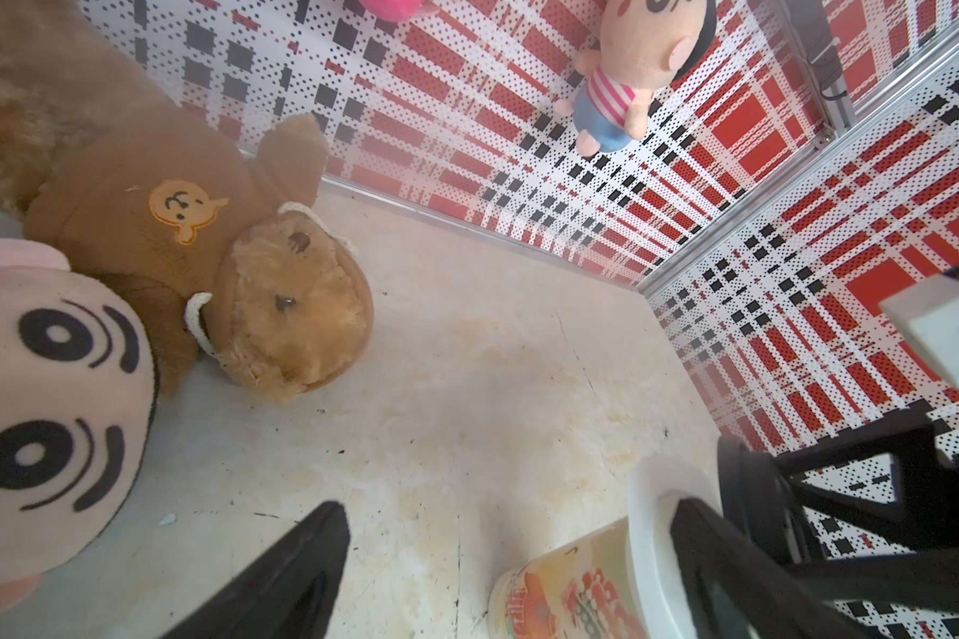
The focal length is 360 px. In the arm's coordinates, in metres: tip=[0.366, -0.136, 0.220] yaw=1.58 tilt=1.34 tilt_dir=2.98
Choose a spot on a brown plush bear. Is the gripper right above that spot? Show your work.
Brown plush bear: at (169, 218)
Where the gripper would land: (305, 636)
Gap right in the image ≈ -0.165 m
Gap up in the image ≈ 0.164 m
Image right, in the arm's axes = (cos(yaw), sin(yaw)) = (cos(1.58), sin(1.58)) = (-0.009, 1.000)
Image up, in the arm's axes = (-sin(yaw), cos(yaw)) = (-1.000, -0.009)
Move = gap right · image right + gap up · image up = -0.165 · (-0.009, 1.000) + 0.164 · (-1.000, -0.009) = (-0.163, -0.166) m
Goal = tip + move = (0.366, -0.136) + (-0.163, -0.166) = (0.203, -0.302) m
Length of the move = √((-0.163)² + (-0.166)²) = 0.233 m
Lined up (within 0.02 m)? 0.233 ≥ 0.02, so no
